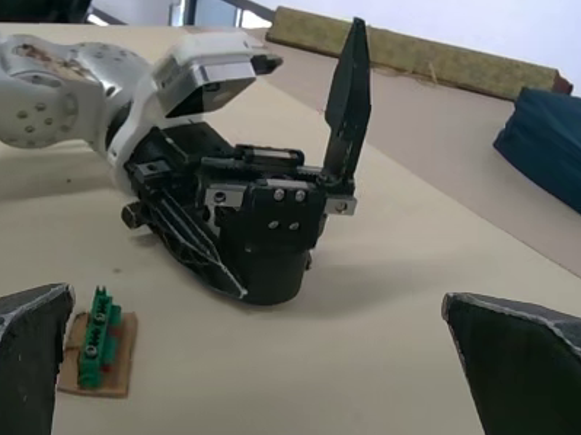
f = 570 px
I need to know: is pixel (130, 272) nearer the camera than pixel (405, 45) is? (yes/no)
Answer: yes
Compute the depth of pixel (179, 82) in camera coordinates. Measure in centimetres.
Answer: 27.7 centimeters
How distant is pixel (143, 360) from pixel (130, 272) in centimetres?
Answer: 6.6 centimeters
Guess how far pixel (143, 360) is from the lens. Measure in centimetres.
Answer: 24.3 centimeters
